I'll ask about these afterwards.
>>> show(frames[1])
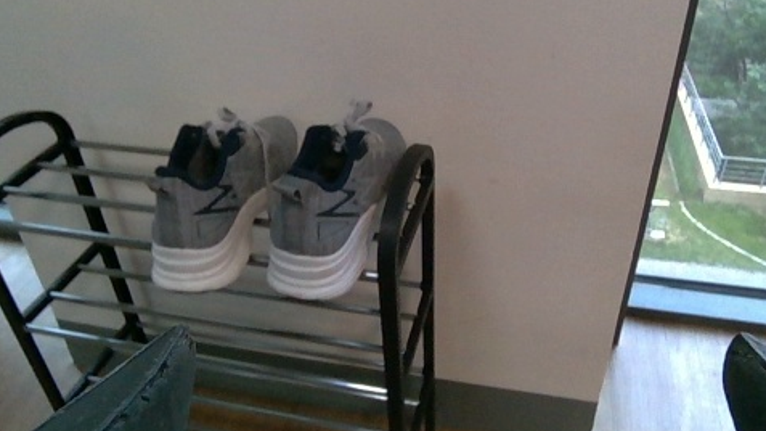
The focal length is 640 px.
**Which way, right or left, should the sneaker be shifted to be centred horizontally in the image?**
right

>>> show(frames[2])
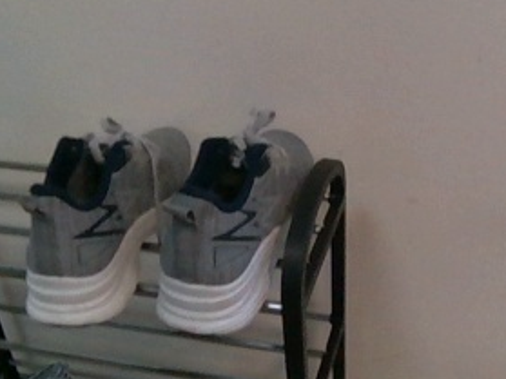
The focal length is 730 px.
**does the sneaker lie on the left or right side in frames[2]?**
left

